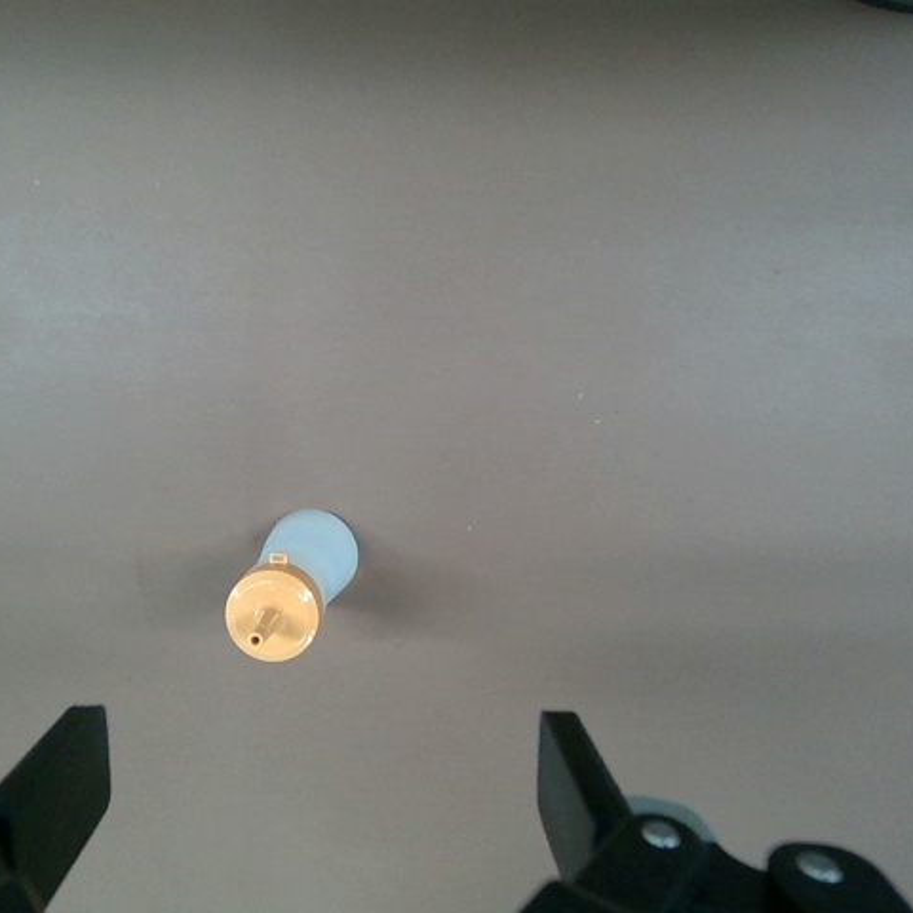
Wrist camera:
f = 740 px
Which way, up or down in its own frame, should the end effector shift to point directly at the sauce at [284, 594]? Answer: Move down.
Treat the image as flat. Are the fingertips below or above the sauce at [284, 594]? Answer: In the image, the fingertips are below the sauce at [284, 594].
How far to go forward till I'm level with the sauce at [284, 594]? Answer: The sauce at [284, 594]: 239 millimeters.
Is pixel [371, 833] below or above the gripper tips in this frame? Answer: Pixel [371, 833] appears below the gripper tips in the frame.
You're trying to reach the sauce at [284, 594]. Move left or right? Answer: Left!
